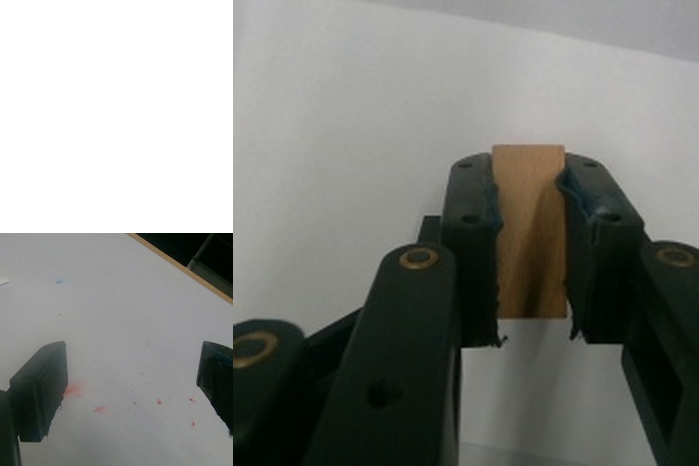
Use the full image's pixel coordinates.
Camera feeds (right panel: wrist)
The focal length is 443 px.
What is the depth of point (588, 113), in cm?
11.5
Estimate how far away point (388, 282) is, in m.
0.071
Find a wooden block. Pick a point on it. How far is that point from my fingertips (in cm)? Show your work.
Where the fingertips would meet: at (521, 203), depth ~ 10.8 cm
Wooden block: at (533, 226), depth ~ 10.1 cm
Ahead = object depth - fingertip depth = 10.1 - 10.8 = -0.7 cm
Right of the fingertips ~ 0.2 cm
Down from the fingertips ~ 0.6 cm
Total distance = sqrt(ahead**2 + right**2 + down**2) = sqrt((-0.7)**2 + 0.2**2 + 0.6**2) = 0.9 cm
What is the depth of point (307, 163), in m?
0.113
